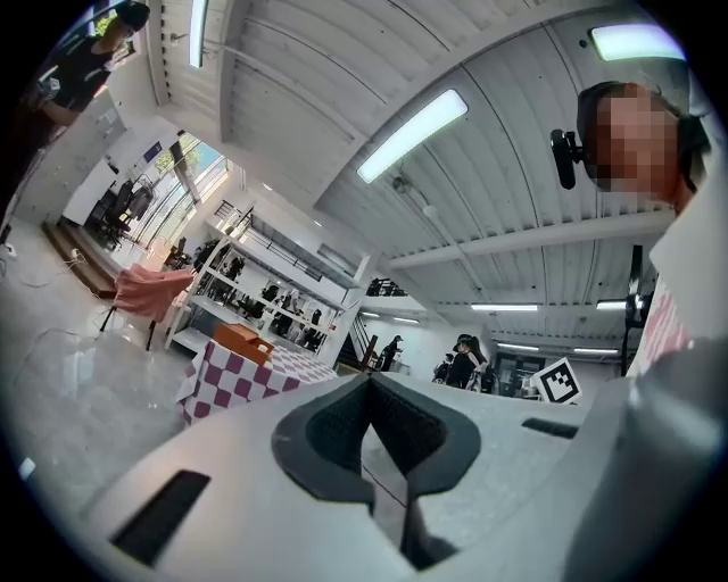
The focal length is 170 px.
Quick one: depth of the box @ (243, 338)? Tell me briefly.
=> It's 0.65 m away.
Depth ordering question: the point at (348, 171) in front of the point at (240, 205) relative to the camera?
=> yes
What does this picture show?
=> A wide-angle view past a gripper with dark jaw pads shows a large, bright indoor workspace with people, shelving and a table with a checkered cover.
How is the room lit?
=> Brightly, by ceiling lights and daylight
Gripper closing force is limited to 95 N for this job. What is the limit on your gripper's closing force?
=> My gripper's closing force is limited to 95 N.
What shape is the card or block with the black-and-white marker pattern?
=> It looks square and is tilted at an angle.
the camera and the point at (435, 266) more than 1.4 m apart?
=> yes
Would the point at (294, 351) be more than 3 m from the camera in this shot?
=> no
